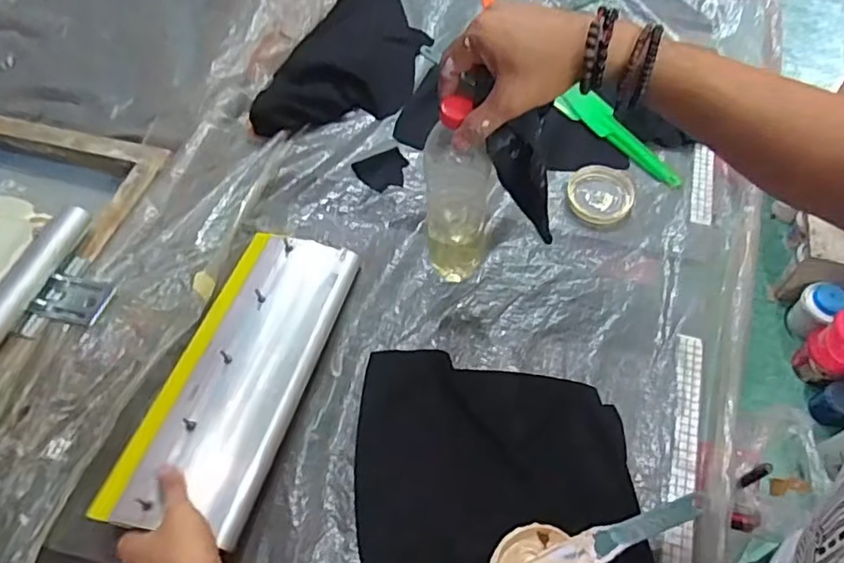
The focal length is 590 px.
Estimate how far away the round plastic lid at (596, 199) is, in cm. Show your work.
Opposite edges: (566, 195), (636, 195)
True size ≈ 9.8 cm
Size in the image = 636 - 566 = 70 px
Depth = focal length × true size / size in the image = 590 × 9.8 / 70 = 82.6 cm
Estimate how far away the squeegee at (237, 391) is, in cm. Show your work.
Opposite edges: (286, 236), (151, 529)
True size ≈ 34.9 cm
Size in the image = √((286 - 151)² + (529 - 236)²) = 323 px
Depth = focal length × true size / size in the image = 590 × 34.9 / 323 = 63.7 cm
